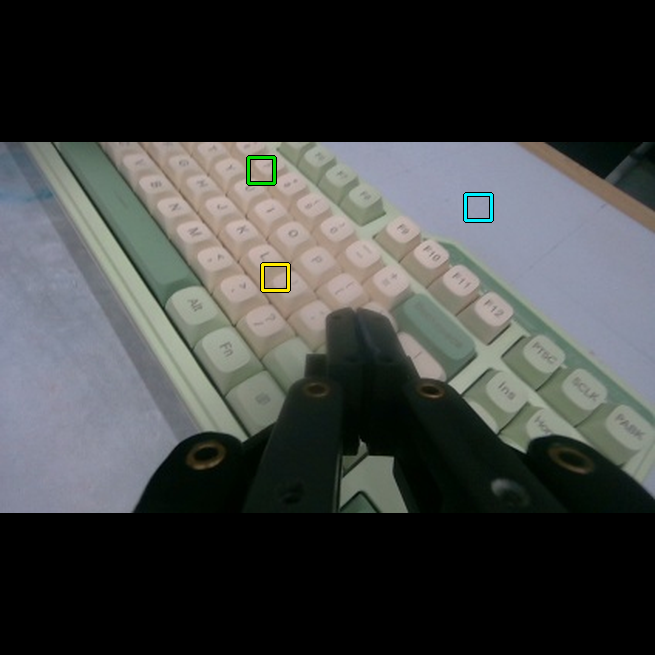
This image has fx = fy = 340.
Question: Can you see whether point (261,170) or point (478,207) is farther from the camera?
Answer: Point (478,207).

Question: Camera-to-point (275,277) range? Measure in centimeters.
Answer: 14.4cm.

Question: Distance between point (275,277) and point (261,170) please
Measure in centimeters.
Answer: 7.2cm.

